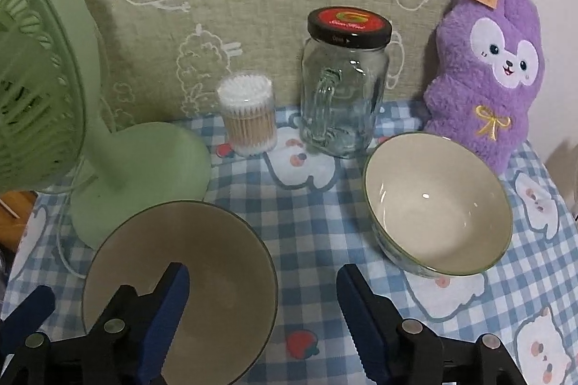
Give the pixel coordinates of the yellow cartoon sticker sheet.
Can't see any yellow cartoon sticker sheet.
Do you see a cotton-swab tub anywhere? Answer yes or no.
Yes.
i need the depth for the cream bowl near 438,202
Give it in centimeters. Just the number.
21.7
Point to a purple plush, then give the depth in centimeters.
489,81, 19.8cm
